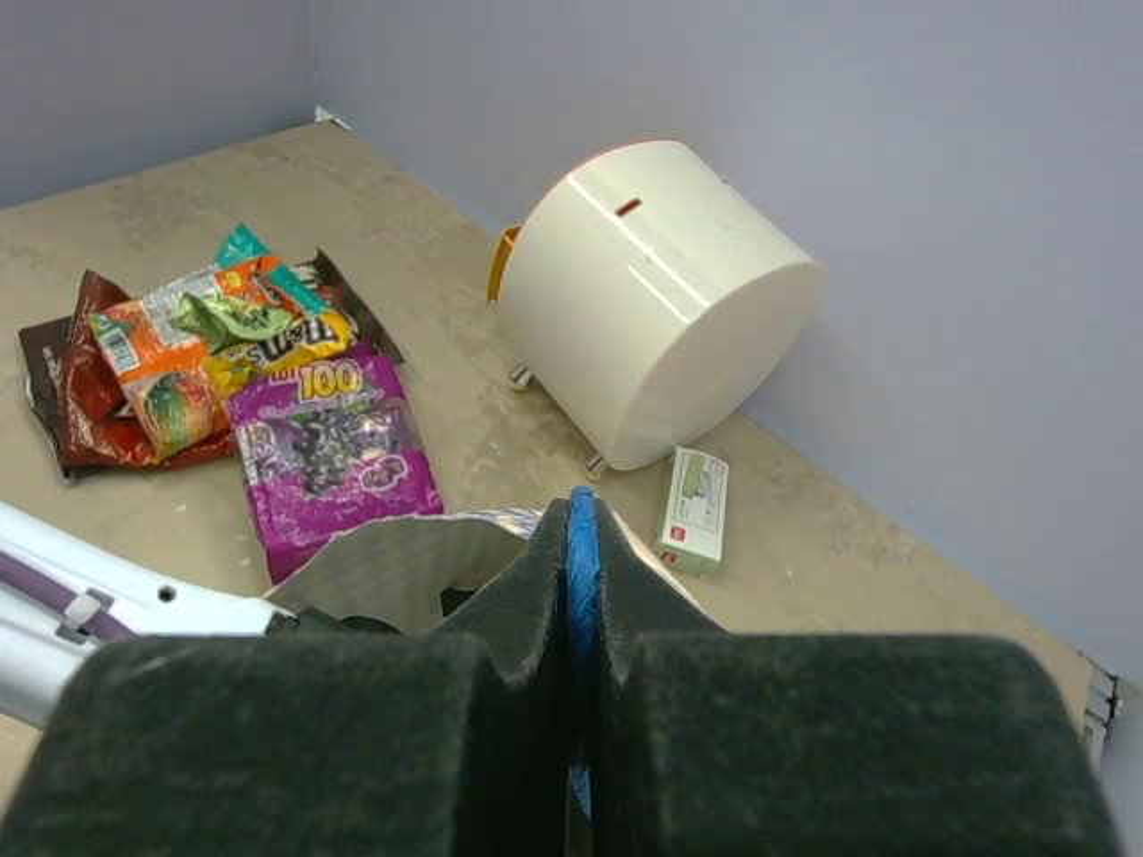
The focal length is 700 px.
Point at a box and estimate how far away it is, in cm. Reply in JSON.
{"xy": [692, 518], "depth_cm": 62.2}
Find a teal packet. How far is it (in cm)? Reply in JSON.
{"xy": [243, 245], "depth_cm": 61.6}
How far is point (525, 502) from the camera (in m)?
0.63
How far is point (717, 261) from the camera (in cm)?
50.8
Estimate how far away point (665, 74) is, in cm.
65.3
